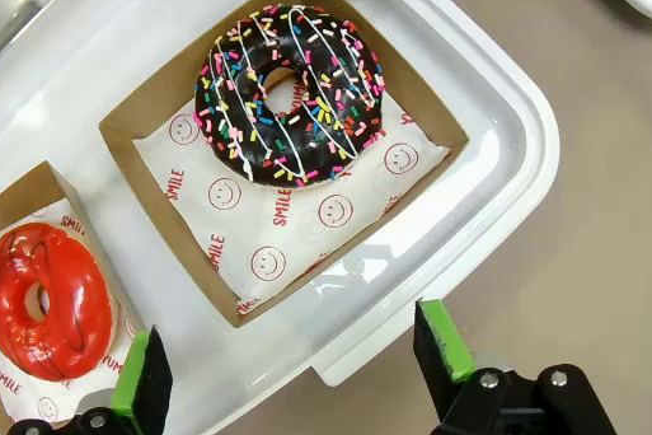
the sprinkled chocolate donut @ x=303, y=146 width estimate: 9.0 centimeters
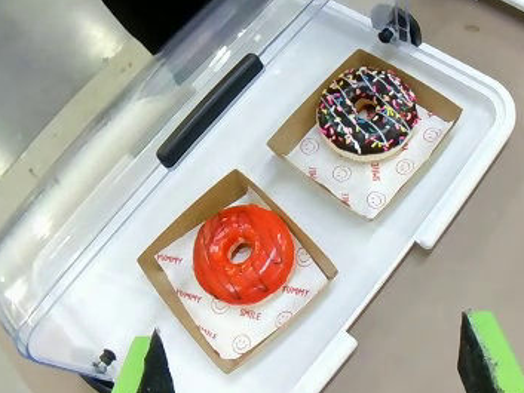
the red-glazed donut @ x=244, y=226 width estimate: 8.9 centimeters
